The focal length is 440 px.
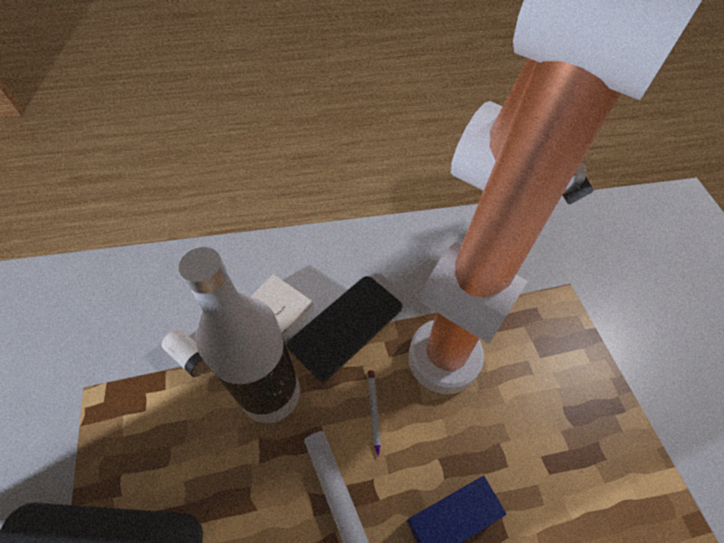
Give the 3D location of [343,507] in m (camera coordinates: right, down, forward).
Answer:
(-0.020, 0.255, 0.479)

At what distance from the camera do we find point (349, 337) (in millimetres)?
605

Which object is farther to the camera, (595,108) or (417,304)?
(417,304)

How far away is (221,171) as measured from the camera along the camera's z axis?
1.693 m

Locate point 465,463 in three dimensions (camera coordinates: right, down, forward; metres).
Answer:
(0.123, 0.229, 0.527)

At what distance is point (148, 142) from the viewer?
1777 mm

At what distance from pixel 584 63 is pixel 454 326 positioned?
0.271 metres

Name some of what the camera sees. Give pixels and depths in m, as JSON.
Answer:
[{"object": "pen", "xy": [374, 412], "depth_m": 0.550}, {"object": "battery", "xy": [185, 352], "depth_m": 0.565}, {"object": "phone", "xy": [344, 328], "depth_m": 0.612}, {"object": "bottle", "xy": [240, 340], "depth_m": 0.378}]

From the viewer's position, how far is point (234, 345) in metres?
0.378

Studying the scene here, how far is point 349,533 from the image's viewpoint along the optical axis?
466mm

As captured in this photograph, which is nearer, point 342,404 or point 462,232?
point 342,404

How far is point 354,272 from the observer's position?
2.202 ft

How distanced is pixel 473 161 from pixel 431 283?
0.118 m

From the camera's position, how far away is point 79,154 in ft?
5.702

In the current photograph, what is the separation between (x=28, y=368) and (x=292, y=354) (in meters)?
0.349

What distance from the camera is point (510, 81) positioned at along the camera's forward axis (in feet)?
6.581

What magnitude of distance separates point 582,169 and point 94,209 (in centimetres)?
162.3

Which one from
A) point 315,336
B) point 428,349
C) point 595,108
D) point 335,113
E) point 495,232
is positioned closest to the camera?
point 595,108
